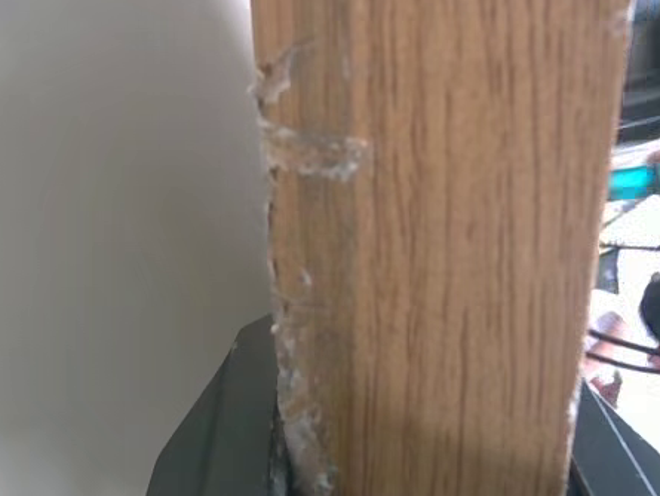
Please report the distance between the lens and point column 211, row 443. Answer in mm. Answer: 64
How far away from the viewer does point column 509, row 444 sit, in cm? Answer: 6.0
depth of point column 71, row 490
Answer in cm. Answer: 10.0
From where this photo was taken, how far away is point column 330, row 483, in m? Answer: 0.062
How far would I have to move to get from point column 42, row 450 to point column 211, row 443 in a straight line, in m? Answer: 0.051
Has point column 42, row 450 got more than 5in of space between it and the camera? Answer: No
